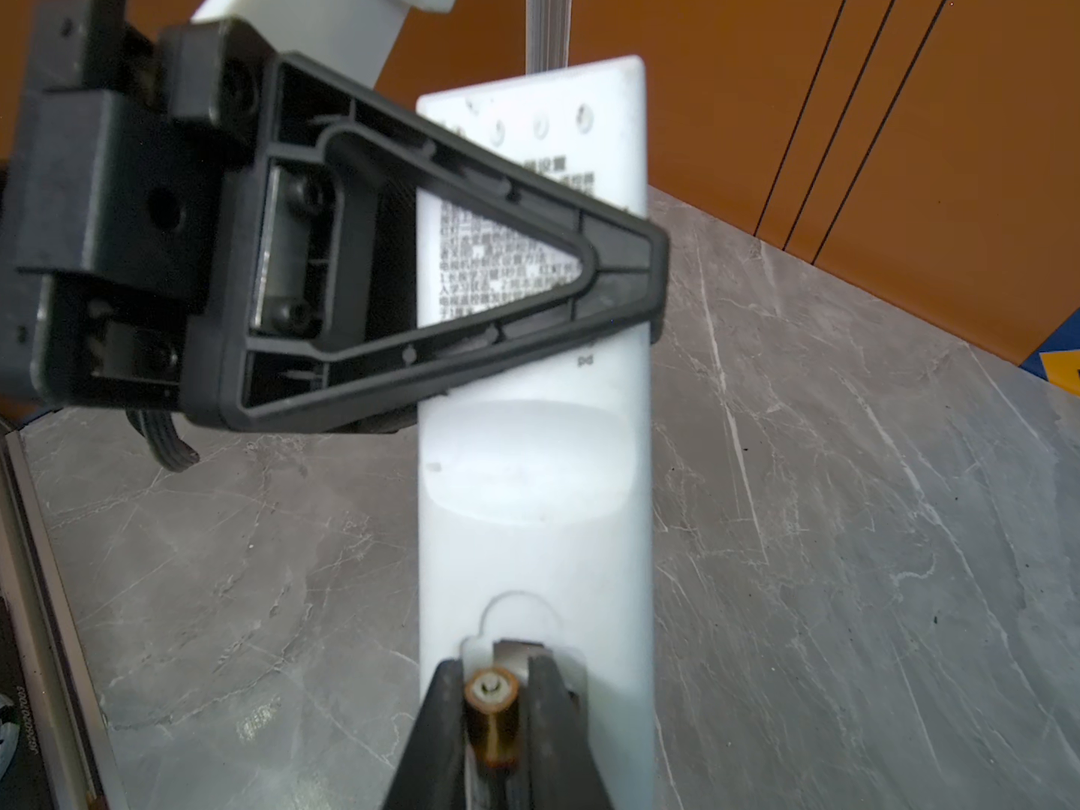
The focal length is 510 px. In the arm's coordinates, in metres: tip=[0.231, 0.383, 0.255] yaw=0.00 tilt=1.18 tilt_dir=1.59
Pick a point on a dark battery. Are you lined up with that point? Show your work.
Dark battery: pixel (493, 707)
Where the gripper would land if lowered vertically: (498, 683)
Gap right in the image: about -0.001 m
Gap up in the image: about -0.005 m
Image right, in the arm's axes = (cos(yaw), sin(yaw)) = (cos(0.00), sin(0.00)) = (1.000, 0.000)
Image up, in the arm's axes = (-sin(yaw), cos(yaw)) = (0.000, 1.000)
Move = gap right * image right + gap up * image up = -0.001 * (1.000, 0.000) + (-0.005) * (0.000, 1.000) = (-0.001, -0.005) m
Target = tip + move = (0.231, 0.383) + (-0.001, -0.005) = (0.230, 0.378) m
Distance to move = sqrt((-0.001)^2 + (-0.005)^2) = 0.005 m
Lined up (within 0.02 m)? 0.005 < 0.02, so yes
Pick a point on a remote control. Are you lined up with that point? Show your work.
Remote control: pixel (534, 467)
Where the gripper would land if lowered vertically: (498, 683)
Gap right in the image: about 0.008 m
Gap up in the image: about 0.031 m
Image right, in the arm's axes = (cos(yaw), sin(yaw)) = (cos(0.00), sin(0.00)) = (1.000, 0.000)
Image up, in the arm's axes = (-sin(yaw), cos(yaw)) = (0.000, 1.000)
Move = gap right * image right + gap up * image up = 0.008 * (1.000, 0.000) + 0.031 * (0.000, 1.000) = (0.008, 0.031) m
Target = tip + move = (0.231, 0.383) + (0.008, 0.031) = (0.239, 0.414) m
Distance to move = sqrt(0.008^2 + 0.031^2) = 0.032 m
Lined up (within 0.02 m)? 0.032 >= 0.02, so no
